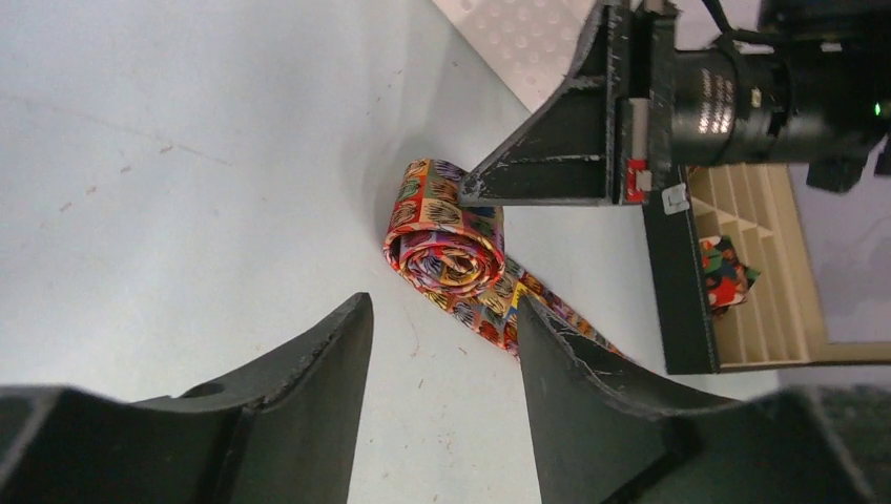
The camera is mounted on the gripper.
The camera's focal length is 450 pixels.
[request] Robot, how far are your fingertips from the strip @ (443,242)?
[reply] 0.091 m
